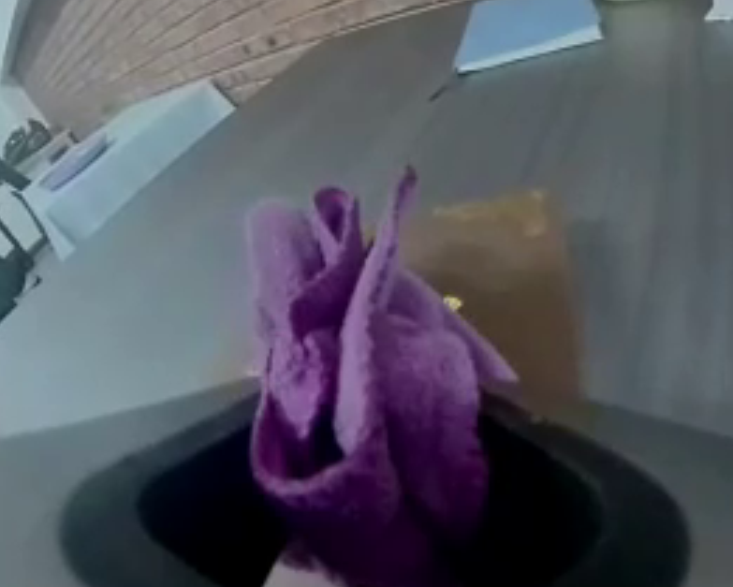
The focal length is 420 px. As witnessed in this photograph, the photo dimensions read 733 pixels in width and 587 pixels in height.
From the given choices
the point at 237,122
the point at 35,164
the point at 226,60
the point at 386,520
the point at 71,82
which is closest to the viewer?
the point at 386,520

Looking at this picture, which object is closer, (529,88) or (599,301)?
(599,301)

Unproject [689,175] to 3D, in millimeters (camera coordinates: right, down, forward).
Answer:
(172, -53, 185)

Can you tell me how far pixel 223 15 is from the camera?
86.5 centimetres

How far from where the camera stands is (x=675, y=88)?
0.225m

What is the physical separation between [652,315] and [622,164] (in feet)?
0.337

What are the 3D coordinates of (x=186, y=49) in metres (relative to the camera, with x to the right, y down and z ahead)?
(-0.553, -0.701, 1.060)

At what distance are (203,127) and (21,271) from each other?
4.955ft

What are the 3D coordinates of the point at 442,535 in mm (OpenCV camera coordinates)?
(15, 51, 86)

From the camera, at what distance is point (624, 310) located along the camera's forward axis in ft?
0.550

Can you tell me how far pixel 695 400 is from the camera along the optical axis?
134mm

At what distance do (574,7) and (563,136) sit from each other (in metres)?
0.219

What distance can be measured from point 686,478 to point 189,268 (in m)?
0.363

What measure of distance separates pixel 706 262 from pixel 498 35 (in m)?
0.343

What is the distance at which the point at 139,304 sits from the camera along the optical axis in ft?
1.181

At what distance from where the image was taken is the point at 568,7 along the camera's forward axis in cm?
34.4

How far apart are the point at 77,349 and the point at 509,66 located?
484mm

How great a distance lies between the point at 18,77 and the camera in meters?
2.541

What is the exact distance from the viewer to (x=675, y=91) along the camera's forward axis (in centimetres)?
22.3

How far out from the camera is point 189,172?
1.787ft

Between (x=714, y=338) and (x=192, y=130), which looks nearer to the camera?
(x=714, y=338)

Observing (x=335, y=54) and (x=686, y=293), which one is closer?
(x=686, y=293)

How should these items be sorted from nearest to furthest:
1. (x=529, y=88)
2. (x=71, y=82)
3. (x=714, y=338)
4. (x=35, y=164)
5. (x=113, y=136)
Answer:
(x=714, y=338)
(x=529, y=88)
(x=113, y=136)
(x=71, y=82)
(x=35, y=164)
